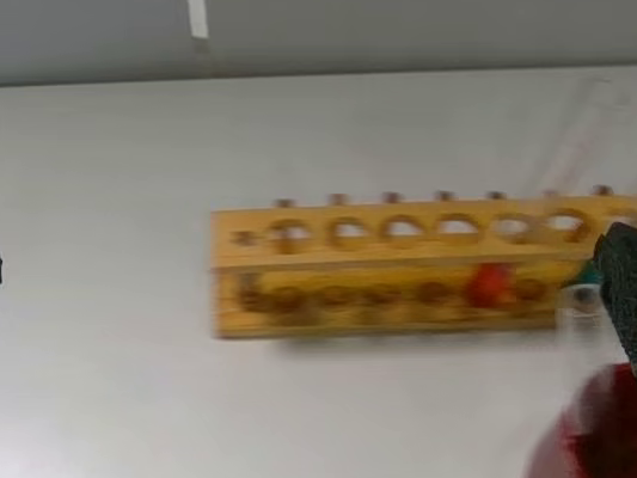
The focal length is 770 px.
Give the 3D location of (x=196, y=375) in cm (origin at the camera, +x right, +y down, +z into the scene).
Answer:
(-7.5, 8.3, 46.0)

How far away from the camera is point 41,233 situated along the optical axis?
515mm

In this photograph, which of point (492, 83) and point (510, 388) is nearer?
point (510, 388)

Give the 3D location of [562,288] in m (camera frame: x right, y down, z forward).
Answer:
(0.147, 0.031, 0.485)

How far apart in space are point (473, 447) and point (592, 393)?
0.094 m

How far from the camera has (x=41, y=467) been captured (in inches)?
16.71

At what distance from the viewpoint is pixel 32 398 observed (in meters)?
0.448

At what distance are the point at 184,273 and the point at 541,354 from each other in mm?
228

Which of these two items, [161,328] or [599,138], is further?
[599,138]

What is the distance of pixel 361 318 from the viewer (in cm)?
47.1

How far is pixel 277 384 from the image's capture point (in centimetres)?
45.9

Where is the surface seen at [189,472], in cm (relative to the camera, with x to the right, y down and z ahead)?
(-7.4, 13.3, 42.7)

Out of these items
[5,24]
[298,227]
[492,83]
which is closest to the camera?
[298,227]

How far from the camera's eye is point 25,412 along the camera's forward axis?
44.3cm

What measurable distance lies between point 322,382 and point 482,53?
0.288m

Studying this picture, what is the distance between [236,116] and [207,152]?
4.0cm

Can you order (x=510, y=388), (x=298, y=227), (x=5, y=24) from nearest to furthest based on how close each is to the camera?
(x=298, y=227)
(x=510, y=388)
(x=5, y=24)

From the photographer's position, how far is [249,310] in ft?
1.544

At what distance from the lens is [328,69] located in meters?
0.603

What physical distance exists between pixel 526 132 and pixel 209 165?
0.230 meters

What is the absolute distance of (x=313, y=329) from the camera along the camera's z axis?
46.6 cm

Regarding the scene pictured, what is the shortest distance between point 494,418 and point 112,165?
0.311m

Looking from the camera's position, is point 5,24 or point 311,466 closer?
point 311,466
